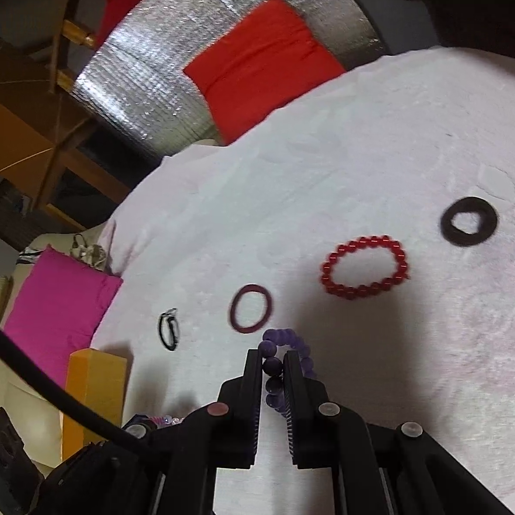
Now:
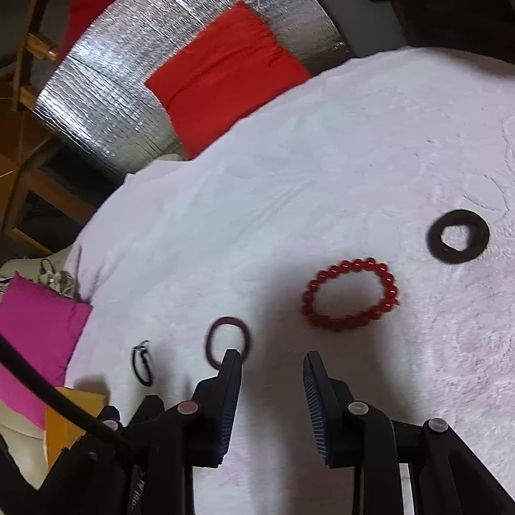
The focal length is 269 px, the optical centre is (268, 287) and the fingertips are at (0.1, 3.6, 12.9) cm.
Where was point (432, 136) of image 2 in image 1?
[452, 131]
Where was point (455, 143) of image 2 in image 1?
[473, 138]
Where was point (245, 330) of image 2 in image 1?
[267, 297]
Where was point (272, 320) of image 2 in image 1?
[294, 288]
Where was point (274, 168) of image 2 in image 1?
[304, 155]
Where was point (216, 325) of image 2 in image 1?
[241, 292]
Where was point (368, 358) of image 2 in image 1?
[377, 324]
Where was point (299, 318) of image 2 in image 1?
[317, 286]
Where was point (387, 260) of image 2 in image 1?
[401, 239]
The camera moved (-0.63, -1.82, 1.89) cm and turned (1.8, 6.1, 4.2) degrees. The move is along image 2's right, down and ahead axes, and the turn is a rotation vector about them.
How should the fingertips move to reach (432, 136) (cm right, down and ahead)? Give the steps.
Match in image 1: (452, 131)
Lens distortion: too large to triangulate
Depth by eye ≈ 19.8 cm
Right of the camera ≈ 16.2 cm
Down from the camera ≈ -14.9 cm
Offset = (right, down, depth) - fingertips = (16.2, -14.9, 19.8) - (0.1, 3.6, 12.9) = (16.1, -18.5, 6.9) cm
Would the fingertips close on that exact spot? no
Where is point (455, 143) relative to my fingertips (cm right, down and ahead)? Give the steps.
Match in image 1: (473, 138)
Lens distortion: too large to triangulate
Depth by eye ≈ 18.0 cm
Right of the camera ≈ 17.6 cm
Down from the camera ≈ -13.5 cm
Offset = (right, down, depth) - fingertips = (17.6, -13.5, 18.0) - (0.1, 3.6, 12.9) = (17.5, -17.1, 5.1) cm
Would the fingertips close on that exact spot? no
